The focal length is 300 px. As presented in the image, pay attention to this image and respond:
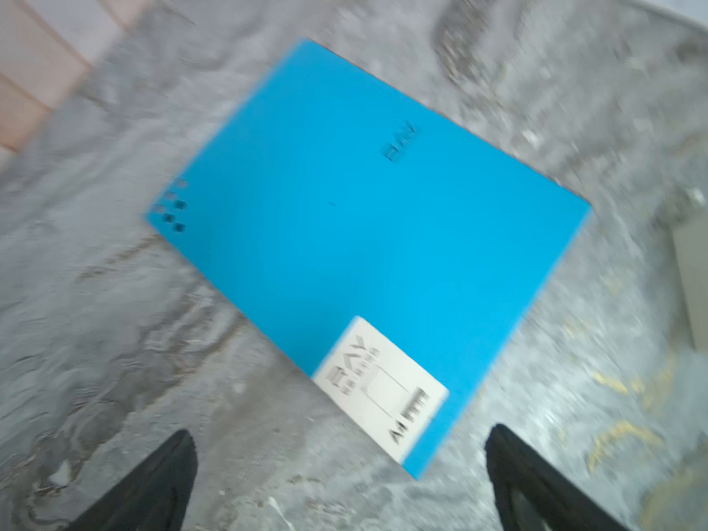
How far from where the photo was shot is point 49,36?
32.9 centimetres

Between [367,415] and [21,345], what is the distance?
34.5cm

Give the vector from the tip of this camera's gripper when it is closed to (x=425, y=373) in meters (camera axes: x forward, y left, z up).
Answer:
(0.126, -0.057, -0.021)

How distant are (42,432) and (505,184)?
0.462 metres

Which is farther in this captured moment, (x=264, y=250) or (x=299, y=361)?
(x=264, y=250)

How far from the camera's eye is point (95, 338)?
26.9 cm

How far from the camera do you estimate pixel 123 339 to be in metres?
0.267

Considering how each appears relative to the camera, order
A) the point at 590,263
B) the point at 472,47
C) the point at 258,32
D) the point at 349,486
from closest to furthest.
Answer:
the point at 349,486, the point at 590,263, the point at 472,47, the point at 258,32

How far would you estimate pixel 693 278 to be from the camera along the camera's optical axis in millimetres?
222

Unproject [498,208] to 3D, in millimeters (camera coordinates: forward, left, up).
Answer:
(253, -118, 43)

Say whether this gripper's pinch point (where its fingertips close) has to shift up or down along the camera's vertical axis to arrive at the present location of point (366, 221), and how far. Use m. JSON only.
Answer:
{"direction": "up", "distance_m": 0.087}

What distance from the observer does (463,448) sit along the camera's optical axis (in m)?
0.223

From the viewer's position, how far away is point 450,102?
284 millimetres

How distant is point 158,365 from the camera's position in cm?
25.8

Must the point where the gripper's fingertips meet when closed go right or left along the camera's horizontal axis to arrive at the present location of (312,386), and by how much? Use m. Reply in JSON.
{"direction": "left", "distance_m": 0.029}

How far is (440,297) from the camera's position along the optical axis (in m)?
0.234

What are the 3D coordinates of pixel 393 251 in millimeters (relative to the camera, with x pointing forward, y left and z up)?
(245, -31, 10)

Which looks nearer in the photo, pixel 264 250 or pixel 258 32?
pixel 264 250

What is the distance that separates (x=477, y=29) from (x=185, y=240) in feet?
1.094

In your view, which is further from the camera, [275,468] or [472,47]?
[472,47]

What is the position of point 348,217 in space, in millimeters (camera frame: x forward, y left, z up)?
(255, 6, 38)

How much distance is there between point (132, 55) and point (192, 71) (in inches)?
3.37

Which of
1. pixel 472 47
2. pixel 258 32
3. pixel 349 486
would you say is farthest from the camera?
pixel 258 32

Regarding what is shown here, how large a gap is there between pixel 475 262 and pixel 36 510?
42.5 centimetres

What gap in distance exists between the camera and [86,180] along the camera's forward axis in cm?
31.0

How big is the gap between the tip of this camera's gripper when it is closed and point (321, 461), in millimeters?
164

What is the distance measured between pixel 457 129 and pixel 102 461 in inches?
16.31
